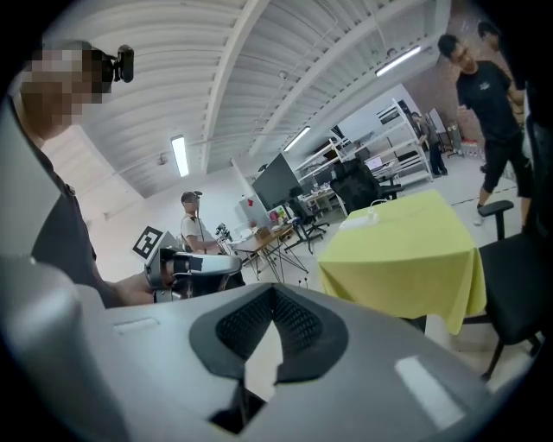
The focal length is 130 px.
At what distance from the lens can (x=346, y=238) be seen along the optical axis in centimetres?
61.6

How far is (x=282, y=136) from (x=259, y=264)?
374.4 centimetres

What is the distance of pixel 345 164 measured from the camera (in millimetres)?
1315

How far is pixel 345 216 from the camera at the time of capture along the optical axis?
2919 millimetres

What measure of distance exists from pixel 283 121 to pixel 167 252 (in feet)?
12.470

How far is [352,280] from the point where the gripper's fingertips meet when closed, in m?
0.519

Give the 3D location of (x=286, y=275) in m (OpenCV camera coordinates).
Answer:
(0.169, 0.866, 1.897)

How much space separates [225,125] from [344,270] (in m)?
2.929

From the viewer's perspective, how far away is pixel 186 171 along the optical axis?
2156mm

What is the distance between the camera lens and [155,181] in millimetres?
2338

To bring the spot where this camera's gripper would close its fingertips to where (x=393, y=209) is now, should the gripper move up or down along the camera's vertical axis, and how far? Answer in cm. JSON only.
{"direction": "up", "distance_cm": 10.9}

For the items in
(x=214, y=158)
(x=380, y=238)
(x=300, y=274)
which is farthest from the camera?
(x=214, y=158)

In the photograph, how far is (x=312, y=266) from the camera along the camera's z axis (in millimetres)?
1800

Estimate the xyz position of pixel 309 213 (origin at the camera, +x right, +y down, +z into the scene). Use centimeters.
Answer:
(72.6, -12.0, 270.0)

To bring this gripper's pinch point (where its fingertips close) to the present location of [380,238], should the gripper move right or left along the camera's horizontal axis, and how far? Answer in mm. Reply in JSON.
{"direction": "right", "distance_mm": 446}

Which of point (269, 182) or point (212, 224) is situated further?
point (212, 224)

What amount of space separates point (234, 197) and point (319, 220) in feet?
8.167

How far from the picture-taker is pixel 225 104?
165.1 centimetres

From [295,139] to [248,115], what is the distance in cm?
165.9

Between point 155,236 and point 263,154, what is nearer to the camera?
point 155,236

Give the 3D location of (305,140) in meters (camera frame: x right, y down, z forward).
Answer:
(1.055, -2.781, 4.112)

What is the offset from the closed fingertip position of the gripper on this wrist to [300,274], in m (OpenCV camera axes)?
(0.362, 0.732, 1.660)

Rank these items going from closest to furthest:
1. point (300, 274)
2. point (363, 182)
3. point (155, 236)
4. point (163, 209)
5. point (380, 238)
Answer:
point (155, 236) → point (380, 238) → point (363, 182) → point (300, 274) → point (163, 209)

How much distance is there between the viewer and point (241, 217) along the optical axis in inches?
129.08

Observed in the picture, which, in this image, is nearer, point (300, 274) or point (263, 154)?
point (300, 274)

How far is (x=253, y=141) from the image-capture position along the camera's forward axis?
3277 mm

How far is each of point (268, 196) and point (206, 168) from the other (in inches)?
72.26
